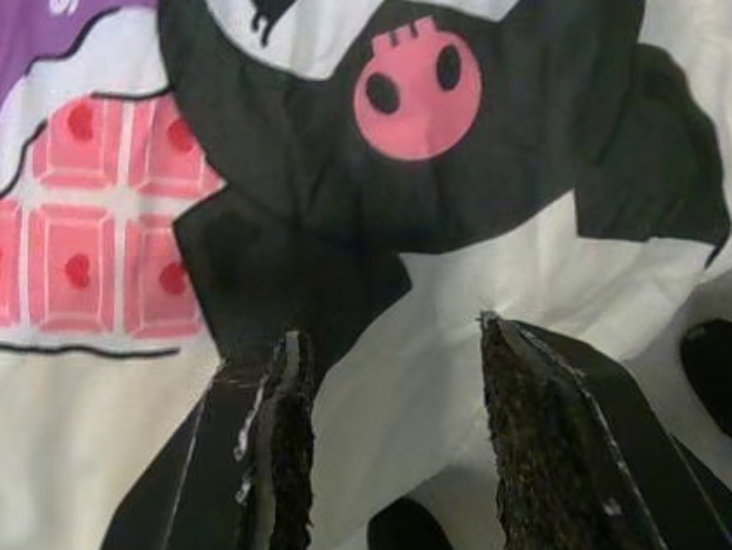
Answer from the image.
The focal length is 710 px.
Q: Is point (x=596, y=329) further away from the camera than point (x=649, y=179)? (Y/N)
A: Y.
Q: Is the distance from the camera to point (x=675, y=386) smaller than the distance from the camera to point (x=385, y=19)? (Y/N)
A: N.
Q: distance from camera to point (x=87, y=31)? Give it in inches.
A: 7.4
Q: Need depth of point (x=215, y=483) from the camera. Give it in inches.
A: 2.7
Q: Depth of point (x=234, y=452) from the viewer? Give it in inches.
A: 2.9
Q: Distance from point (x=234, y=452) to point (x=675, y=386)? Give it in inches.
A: 26.8
